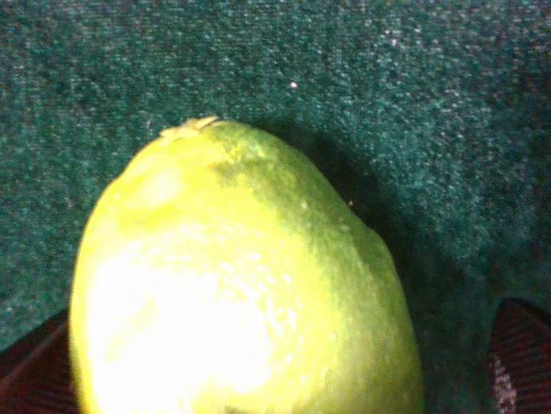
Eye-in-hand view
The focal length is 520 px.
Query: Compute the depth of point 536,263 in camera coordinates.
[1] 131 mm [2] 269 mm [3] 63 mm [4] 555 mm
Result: 1
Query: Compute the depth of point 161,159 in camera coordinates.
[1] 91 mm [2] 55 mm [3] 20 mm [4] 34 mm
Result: 1
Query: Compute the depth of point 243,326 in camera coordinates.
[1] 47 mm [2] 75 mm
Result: 2
